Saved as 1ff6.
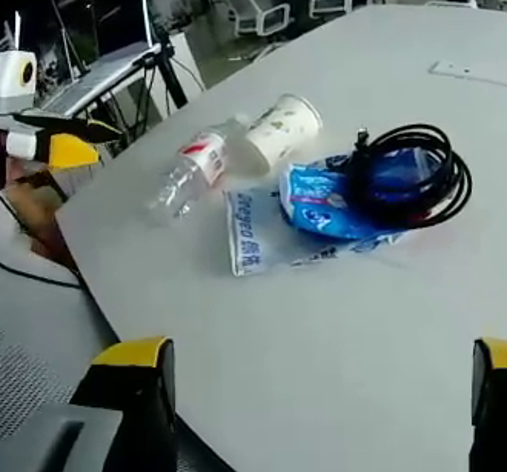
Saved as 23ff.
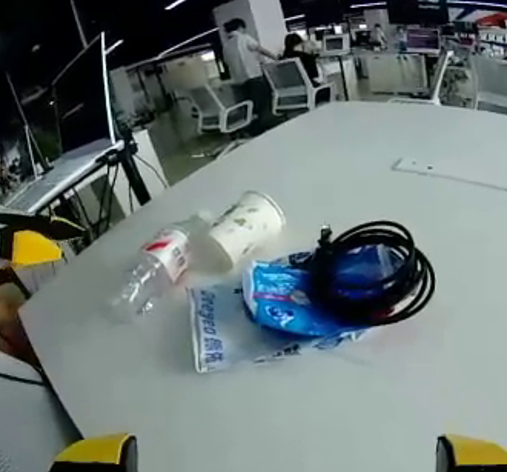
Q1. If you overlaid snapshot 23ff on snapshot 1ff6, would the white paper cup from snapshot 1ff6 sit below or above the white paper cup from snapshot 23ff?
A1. Above

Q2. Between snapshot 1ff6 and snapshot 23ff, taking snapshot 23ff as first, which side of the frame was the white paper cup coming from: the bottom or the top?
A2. The bottom

